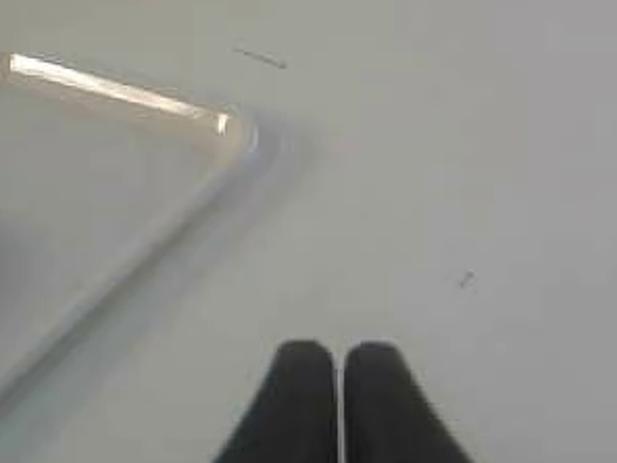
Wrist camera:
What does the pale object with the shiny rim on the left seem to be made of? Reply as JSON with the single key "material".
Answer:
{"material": "plastic"}
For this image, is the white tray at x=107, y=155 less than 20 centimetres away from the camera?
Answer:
No
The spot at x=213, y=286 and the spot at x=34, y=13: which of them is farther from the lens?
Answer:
The spot at x=34, y=13
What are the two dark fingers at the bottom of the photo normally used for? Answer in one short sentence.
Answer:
They are used to grip and pick up objects.
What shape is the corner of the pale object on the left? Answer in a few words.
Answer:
Rounded
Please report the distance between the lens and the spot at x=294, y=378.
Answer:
11.1 centimetres
